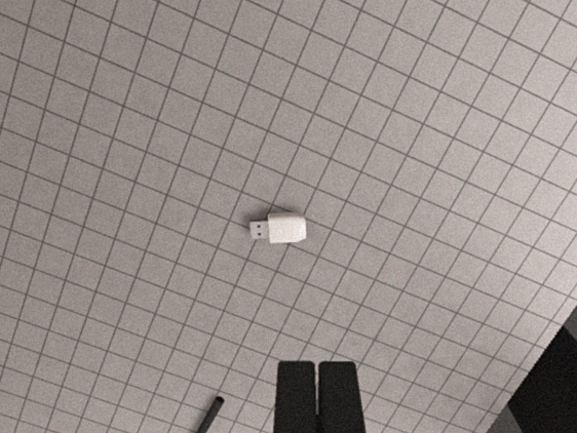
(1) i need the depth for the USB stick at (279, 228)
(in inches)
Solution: ~13.5 inches
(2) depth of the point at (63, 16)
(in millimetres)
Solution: ~310 millimetres
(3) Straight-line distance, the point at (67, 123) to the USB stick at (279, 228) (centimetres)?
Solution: ~14.4 centimetres
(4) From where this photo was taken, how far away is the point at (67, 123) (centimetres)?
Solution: ~33.1 centimetres
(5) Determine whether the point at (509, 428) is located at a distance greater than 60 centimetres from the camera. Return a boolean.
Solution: True
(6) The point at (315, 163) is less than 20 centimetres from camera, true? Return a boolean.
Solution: False
